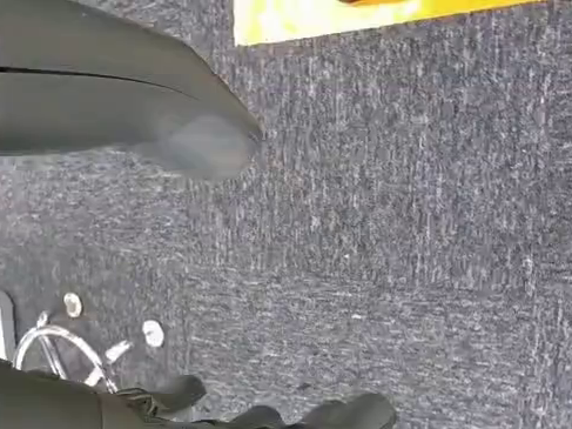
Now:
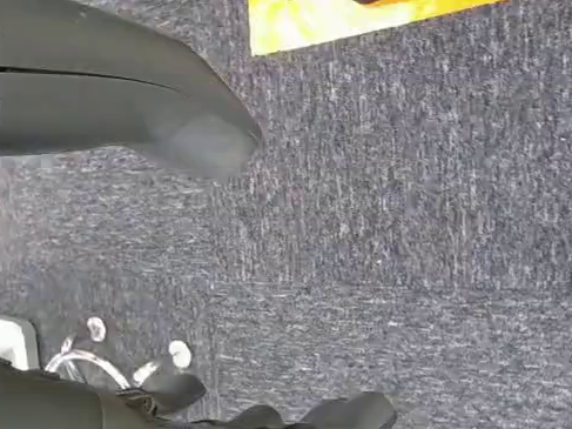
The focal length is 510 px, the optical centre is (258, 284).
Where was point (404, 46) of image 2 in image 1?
[382, 47]
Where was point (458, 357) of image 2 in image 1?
[416, 352]
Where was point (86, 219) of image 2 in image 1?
[66, 196]
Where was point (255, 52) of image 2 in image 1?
[238, 42]
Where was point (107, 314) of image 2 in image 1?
[83, 291]
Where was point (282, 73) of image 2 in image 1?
[263, 65]
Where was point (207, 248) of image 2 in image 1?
[183, 232]
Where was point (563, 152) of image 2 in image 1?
[523, 162]
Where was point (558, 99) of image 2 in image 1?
[522, 112]
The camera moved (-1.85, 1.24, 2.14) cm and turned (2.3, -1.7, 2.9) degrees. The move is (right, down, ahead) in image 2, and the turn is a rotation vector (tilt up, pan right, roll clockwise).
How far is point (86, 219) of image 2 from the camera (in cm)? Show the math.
In image 1: (66, 196)
Lens distortion: small
With the camera's turn undone = (66, 196) rotated by (-2.3, 1.7, -2.9) degrees = (81, 227)
Disparity in y = 227 - 219 = 8 px, too small to triangulate
Depth ≈ 95.2 cm
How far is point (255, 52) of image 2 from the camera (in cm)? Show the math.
In image 1: (238, 42)
Lens distortion: small
With the camera's turn undone = (238, 42) rotated by (-2.3, 1.7, -2.9) degrees = (242, 68)
Disparity in y = 68 - 52 = 16 px
Pixels from centre = 68 - 284 = -216 px
Depth = (focal length × move down - pixels from centre × move ahead) / disparity = (510 × 1.24 - (-216) × 2.14) / 16 = (632.4 - (-462.24)) / 16 = 1094.64 / 16 = 68.4 cm
